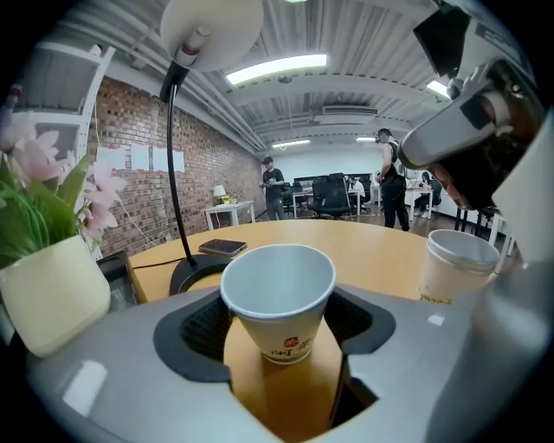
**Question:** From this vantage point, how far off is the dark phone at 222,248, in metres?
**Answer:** 0.33 metres.

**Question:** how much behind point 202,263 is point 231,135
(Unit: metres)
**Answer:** 2.58 metres.

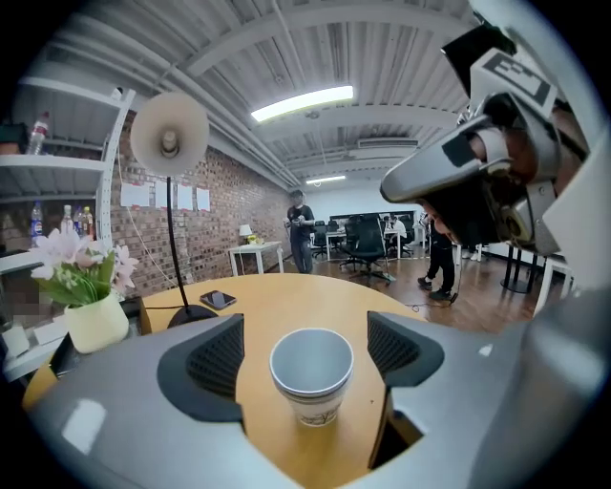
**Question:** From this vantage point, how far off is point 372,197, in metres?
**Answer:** 4.35 metres.

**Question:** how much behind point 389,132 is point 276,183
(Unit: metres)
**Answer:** 1.55 metres.

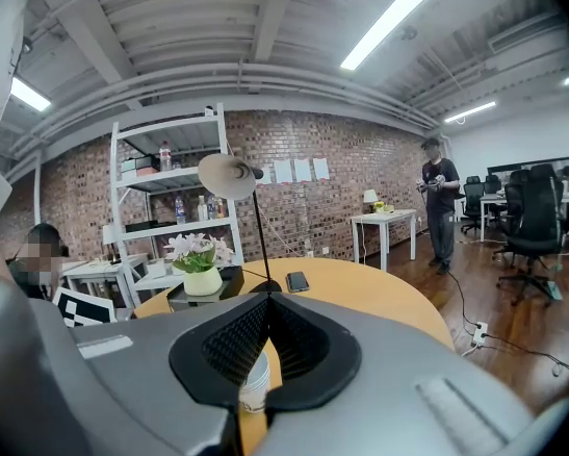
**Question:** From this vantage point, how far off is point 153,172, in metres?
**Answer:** 0.93 metres.

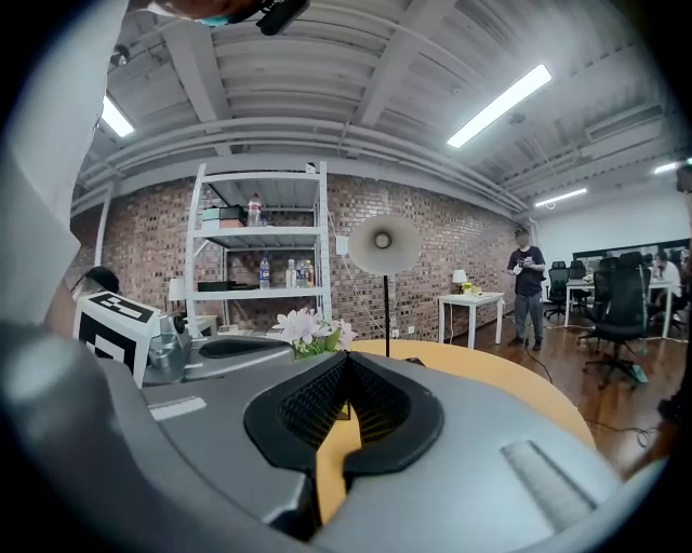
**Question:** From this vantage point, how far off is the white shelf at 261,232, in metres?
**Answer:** 0.96 metres.

